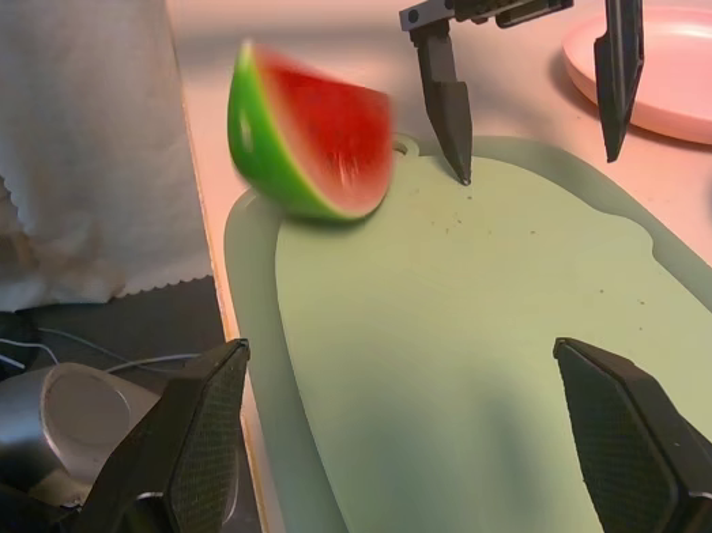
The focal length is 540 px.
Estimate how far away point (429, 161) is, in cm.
32.8
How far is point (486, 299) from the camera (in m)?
0.252
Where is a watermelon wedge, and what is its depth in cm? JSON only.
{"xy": [308, 135], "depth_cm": 24.7}
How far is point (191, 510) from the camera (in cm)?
8.7
